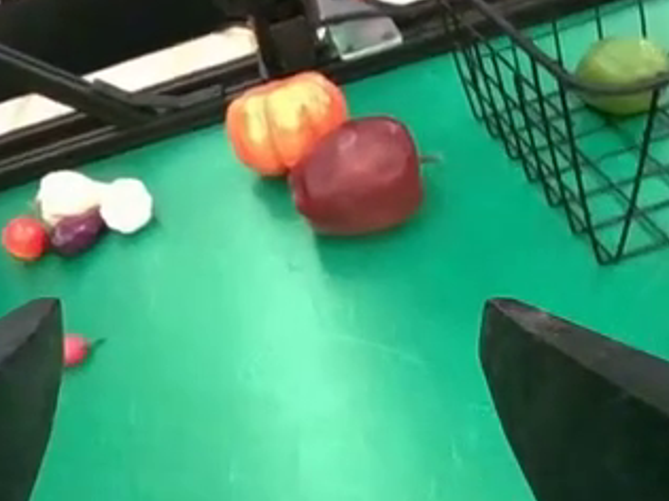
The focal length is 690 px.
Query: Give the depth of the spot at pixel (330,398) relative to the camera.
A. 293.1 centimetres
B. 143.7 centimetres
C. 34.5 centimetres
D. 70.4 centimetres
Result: C
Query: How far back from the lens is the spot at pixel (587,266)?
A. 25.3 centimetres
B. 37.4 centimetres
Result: B
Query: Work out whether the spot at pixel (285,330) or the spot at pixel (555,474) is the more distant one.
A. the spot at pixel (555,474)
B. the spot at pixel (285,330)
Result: B
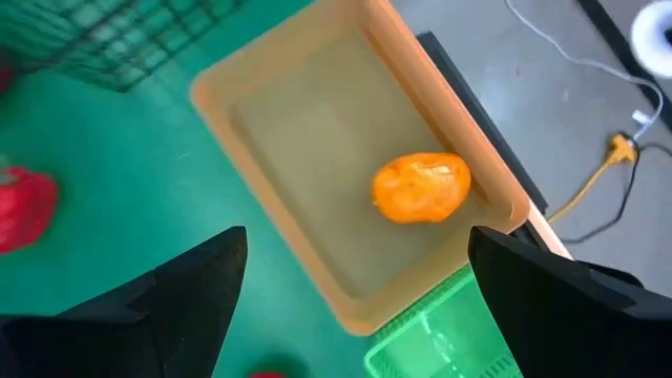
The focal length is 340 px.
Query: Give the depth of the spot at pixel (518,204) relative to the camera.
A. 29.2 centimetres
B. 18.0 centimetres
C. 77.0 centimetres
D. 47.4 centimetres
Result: A
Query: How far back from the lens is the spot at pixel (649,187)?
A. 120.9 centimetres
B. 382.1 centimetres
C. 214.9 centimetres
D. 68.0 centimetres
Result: A
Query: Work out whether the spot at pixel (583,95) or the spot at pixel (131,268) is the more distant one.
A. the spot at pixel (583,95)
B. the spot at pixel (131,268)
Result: A
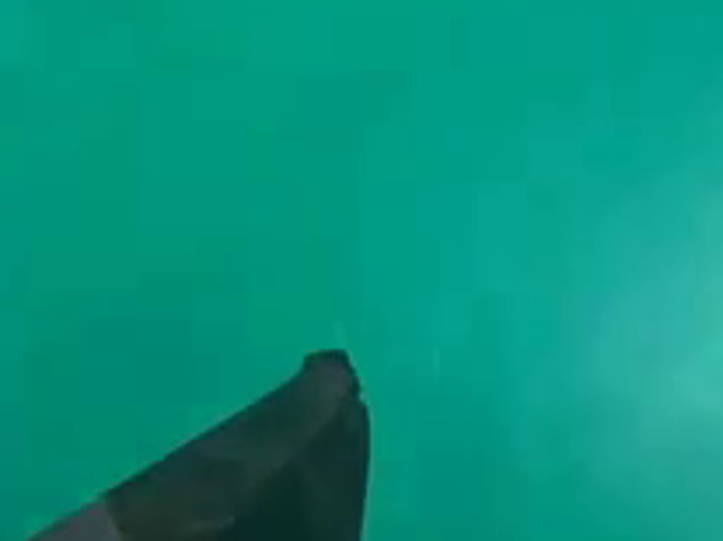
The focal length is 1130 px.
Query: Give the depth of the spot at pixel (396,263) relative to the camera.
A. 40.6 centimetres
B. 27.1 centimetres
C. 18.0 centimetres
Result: B
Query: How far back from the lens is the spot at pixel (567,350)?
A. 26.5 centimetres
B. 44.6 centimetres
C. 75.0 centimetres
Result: A
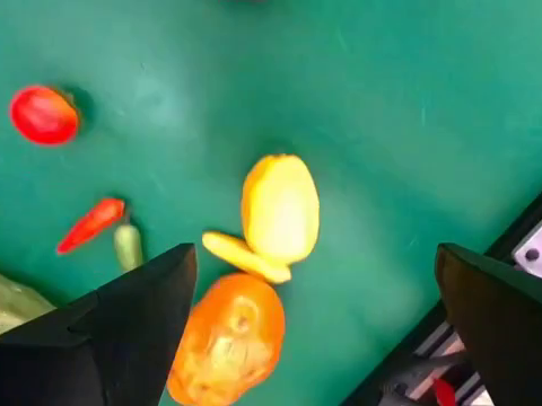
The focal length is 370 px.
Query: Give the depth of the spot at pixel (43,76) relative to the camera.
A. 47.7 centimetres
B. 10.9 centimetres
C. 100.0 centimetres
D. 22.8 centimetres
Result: D
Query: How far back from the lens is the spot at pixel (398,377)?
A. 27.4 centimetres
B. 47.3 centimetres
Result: A
